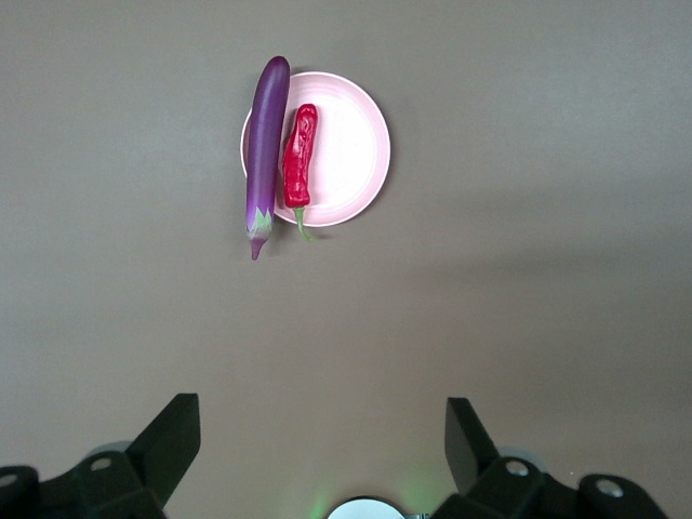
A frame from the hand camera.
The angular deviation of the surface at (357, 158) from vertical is 87°.
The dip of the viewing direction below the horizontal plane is 77°.
